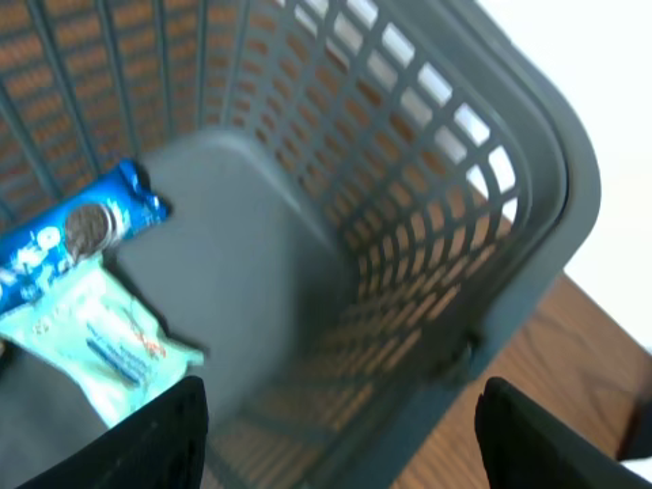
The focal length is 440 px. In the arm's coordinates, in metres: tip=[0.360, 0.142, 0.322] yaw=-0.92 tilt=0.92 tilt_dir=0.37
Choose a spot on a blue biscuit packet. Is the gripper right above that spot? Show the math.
Blue biscuit packet: pixel (12, 270)
Spot straight below the gripper: (208, 426)
Offset right in the image ~ -0.158 m
Offset up in the image ~ 0.104 m
Image right, in the arm's axes = (cos(yaw), sin(yaw)) = (cos(-0.92), sin(-0.92)) = (0.606, -0.796)
Image up, in the arm's axes = (-sin(yaw), cos(yaw)) = (0.796, 0.606)
Move = offset right * image right + offset up * image up = -0.158 * (0.606, -0.796) + 0.104 * (0.796, 0.606) = (-0.013, 0.189) m
Goal = tip + move = (0.360, 0.142) + (-0.013, 0.189) = (0.347, 0.331) m
Distance to move = sqrt((-0.013)**2 + 0.189**2) = 0.189 m
Lined up (within 0.02 m)? 0.189 >= 0.02, so no
